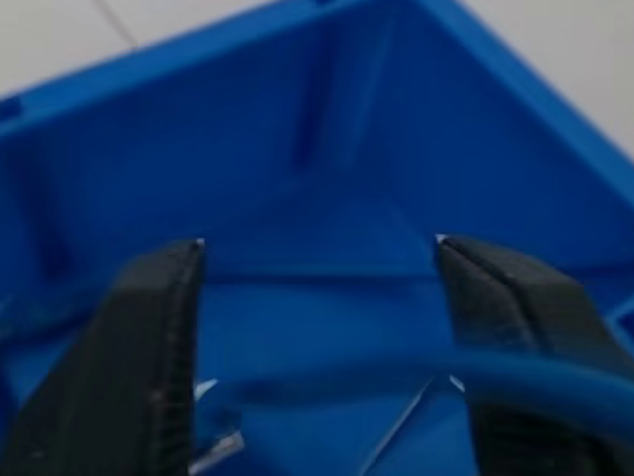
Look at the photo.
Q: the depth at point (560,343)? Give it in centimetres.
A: approx. 7.1 centimetres
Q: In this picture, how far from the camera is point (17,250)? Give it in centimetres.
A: approx. 19.9 centimetres
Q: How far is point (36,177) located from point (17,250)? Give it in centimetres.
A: approx. 3.0 centimetres
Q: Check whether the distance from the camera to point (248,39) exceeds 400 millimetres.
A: no
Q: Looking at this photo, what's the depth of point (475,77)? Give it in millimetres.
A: approx. 204 millimetres
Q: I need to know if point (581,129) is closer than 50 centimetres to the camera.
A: yes
